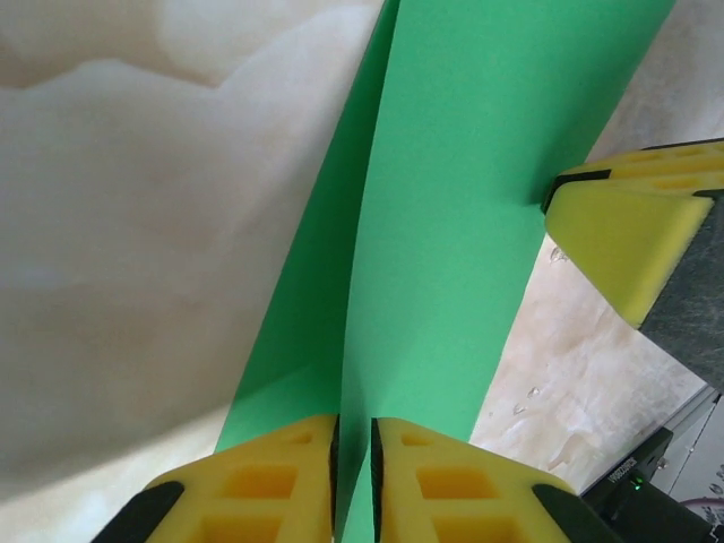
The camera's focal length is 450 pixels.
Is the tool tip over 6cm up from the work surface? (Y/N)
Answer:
N
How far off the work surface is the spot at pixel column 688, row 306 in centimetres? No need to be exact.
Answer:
5cm
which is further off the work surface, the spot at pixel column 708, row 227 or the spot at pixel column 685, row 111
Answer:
the spot at pixel column 708, row 227
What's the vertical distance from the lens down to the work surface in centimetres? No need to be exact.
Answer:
8cm
